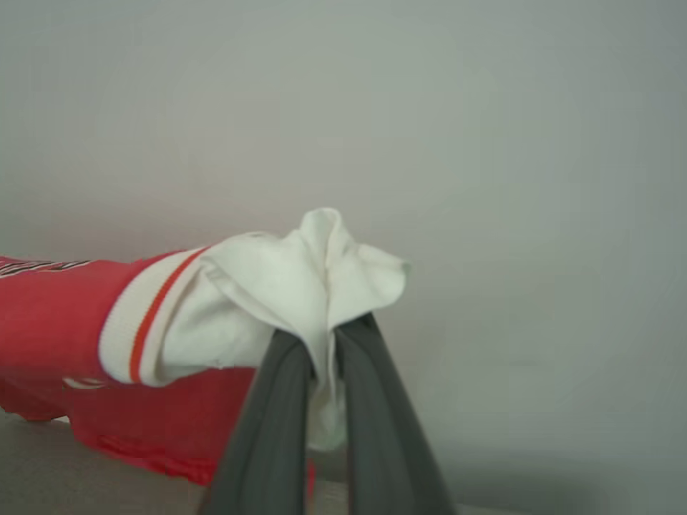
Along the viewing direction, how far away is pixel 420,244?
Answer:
31 centimetres
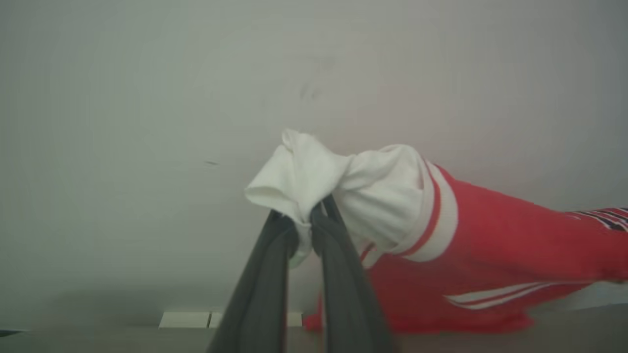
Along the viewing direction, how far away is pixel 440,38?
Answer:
23 centimetres
